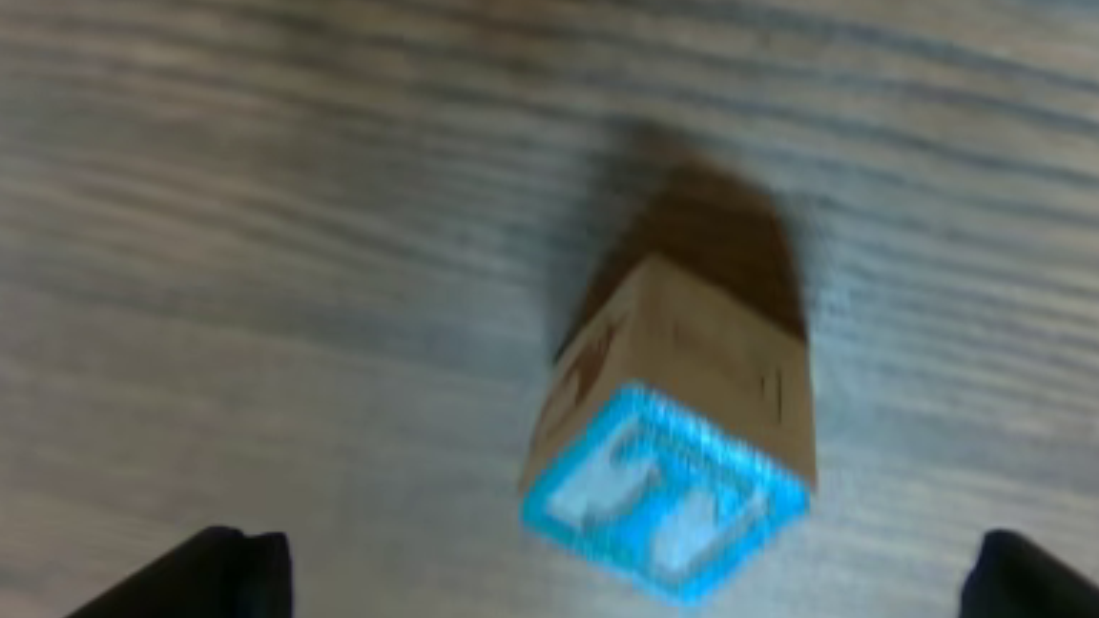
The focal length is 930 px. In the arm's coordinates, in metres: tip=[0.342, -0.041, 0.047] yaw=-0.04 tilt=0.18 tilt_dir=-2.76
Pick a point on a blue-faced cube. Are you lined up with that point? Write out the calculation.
Blue-faced cube: pixel (673, 447)
Where the gripper would land: (612, 437)
Error right in the image ≈ 0.007 m
Error up in the image ≈ -0.001 m
Image right, in the arm's axes = (cos(yaw), sin(yaw)) = (cos(-0.04), sin(-0.04)) = (0.999, -0.040)
Image up, in the arm's axes = (-sin(yaw), cos(yaw)) = (0.040, 0.999)
Move = error right * image right + error up * image up = 0.007 * (0.999, -0.040) + (-0.001) * (0.040, 0.999) = (0.007, -0.001) m
New position = tip + move = (0.342, -0.041) + (0.007, -0.001) = (0.349, -0.042) m
Length of the move = sqrt(0.007^2 + (-0.001)^2) = 0.007 m
Lined up (within 0.02 m)? 0.007 < 0.02, so yes
